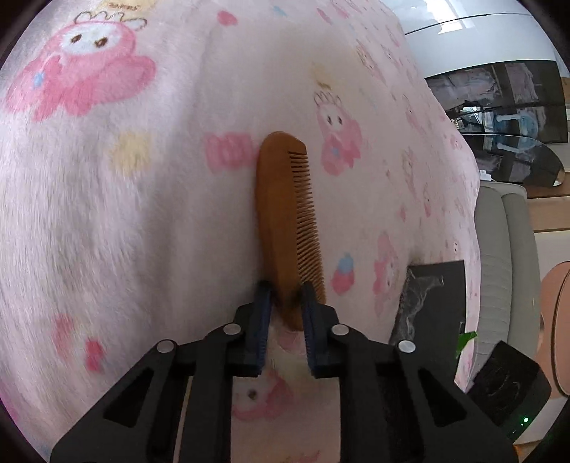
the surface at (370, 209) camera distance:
195 mm.
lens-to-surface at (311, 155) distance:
139 mm.
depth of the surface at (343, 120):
176 mm.
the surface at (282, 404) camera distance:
117 mm.
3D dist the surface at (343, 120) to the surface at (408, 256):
217 mm.
